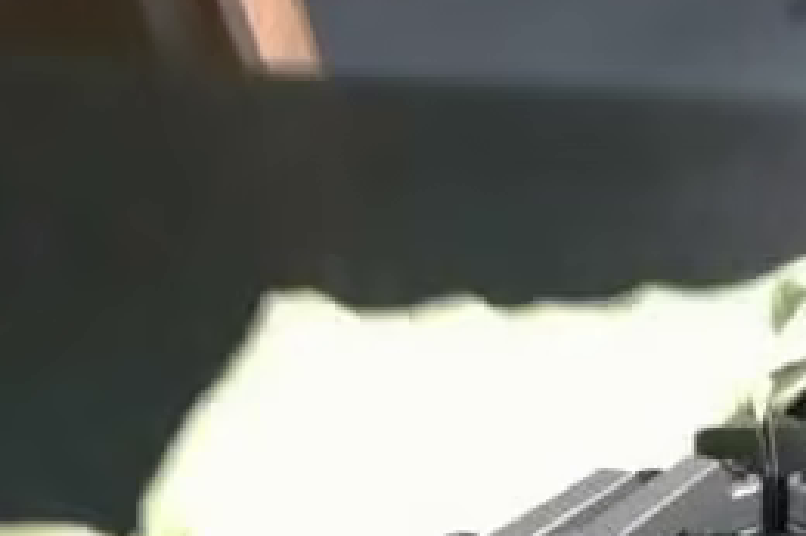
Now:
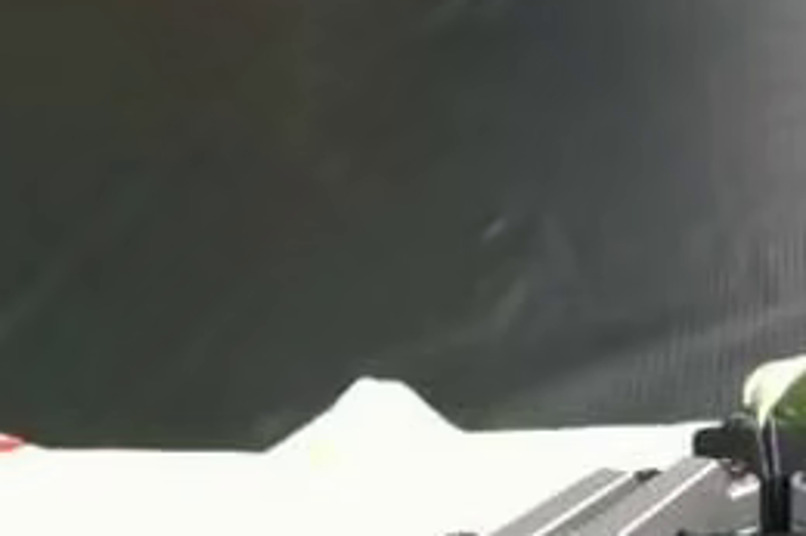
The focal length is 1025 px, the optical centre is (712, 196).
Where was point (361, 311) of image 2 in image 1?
out of view
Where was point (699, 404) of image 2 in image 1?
out of view
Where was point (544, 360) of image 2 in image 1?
out of view
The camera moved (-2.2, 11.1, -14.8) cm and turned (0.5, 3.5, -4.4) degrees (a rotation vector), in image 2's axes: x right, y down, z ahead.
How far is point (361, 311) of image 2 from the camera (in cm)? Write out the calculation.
In image 1: out of view, so can't triangulate
Depth by eye ≈ 26.9 cm
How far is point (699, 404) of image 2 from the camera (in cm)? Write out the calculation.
In image 1: out of view, so can't triangulate
Depth by eye ≈ 24.9 cm
